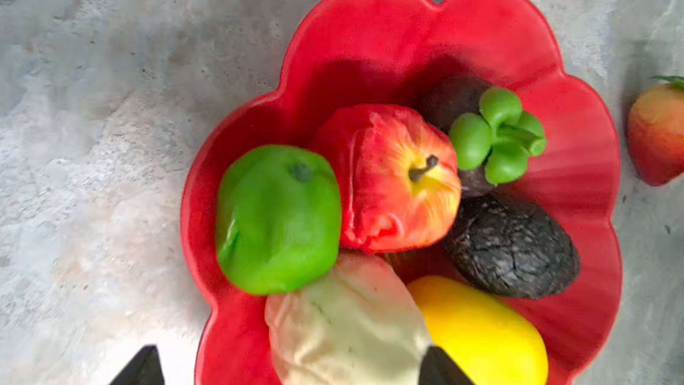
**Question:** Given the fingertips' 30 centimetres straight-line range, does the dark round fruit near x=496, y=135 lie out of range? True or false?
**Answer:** false

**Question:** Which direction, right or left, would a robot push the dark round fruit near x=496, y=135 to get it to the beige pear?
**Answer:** left

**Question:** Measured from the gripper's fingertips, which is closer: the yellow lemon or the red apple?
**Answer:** red apple

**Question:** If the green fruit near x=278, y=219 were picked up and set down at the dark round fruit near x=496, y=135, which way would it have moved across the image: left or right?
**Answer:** right

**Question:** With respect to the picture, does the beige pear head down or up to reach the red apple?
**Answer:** up

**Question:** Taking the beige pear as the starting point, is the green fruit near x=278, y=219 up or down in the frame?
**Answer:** up

